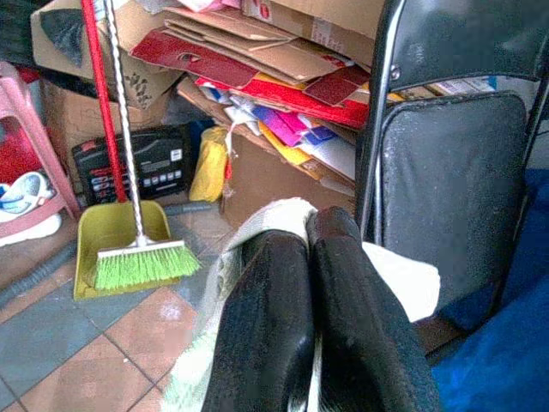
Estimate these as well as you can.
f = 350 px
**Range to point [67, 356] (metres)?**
0.792

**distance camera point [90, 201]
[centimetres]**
100.9

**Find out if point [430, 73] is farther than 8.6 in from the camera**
Yes.

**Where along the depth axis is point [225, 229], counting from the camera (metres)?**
1.081

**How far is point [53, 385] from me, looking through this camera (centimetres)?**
75.2

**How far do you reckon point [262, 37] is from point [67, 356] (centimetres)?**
80.8

